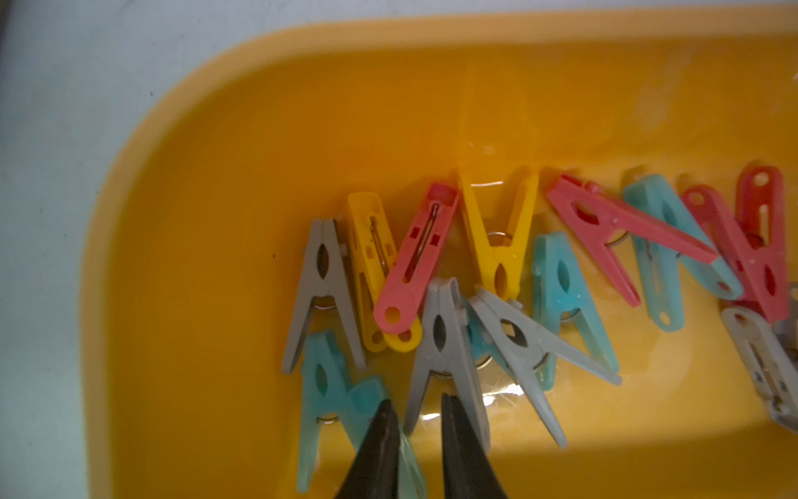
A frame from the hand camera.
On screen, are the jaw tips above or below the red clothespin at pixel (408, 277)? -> below
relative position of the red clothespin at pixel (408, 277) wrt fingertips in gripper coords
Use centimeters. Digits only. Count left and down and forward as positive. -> (0.0, -3.6, 2.0)
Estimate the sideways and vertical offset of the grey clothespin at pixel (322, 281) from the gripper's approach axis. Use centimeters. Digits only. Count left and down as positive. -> (3.3, -3.1)
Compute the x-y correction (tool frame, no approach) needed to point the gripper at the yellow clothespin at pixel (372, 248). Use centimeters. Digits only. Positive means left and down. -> (1.3, -4.5)
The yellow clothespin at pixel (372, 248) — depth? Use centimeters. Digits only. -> 9.7
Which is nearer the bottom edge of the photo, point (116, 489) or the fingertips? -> point (116, 489)
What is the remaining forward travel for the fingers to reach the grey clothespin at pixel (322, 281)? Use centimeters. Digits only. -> 2.6
